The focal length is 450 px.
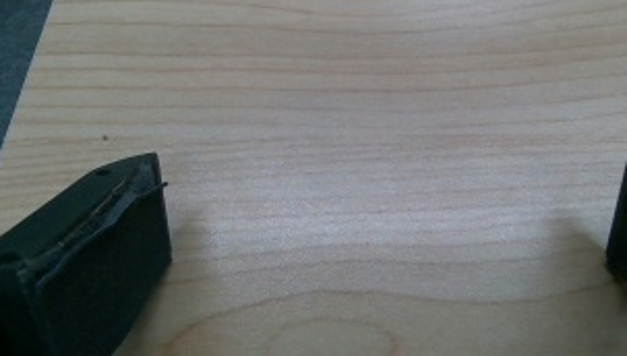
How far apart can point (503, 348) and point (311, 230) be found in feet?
0.20

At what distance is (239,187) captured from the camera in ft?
0.45

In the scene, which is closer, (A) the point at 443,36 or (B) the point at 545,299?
(B) the point at 545,299

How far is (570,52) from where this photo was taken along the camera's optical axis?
147 millimetres

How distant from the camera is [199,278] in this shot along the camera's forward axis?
127mm

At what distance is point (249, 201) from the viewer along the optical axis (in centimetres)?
13.5

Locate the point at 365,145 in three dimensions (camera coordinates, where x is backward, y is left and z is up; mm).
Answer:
(-139, -16, 10)

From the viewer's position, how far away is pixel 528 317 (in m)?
0.12

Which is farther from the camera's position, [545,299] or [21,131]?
[21,131]

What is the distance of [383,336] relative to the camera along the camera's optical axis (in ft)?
0.38

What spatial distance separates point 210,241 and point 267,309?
1.02 inches

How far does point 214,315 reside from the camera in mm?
123

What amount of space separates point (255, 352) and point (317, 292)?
0.02 metres

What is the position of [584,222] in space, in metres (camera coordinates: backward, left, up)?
(-0.124, -0.078, -0.013)

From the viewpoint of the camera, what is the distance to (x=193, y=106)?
150mm

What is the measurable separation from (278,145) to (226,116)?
0.067ft

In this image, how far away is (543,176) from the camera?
13.0 cm

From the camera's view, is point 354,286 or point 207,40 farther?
point 207,40

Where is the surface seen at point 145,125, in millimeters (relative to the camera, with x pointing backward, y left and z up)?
(-148, 54, 17)
